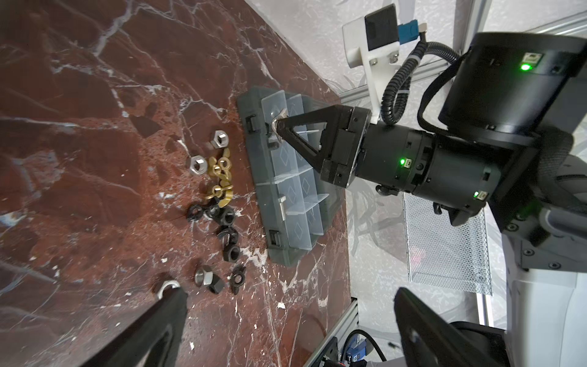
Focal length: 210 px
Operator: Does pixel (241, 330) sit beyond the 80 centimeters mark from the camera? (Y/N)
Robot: N
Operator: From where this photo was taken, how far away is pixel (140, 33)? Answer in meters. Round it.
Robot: 0.24 meters, roughly.
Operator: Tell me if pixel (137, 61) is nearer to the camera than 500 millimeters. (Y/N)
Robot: Y
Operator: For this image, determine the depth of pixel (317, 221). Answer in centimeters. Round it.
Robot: Roughly 46 centimeters from the viewpoint.
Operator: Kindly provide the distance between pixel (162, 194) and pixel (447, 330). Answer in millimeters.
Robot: It comes to 277 millimeters.
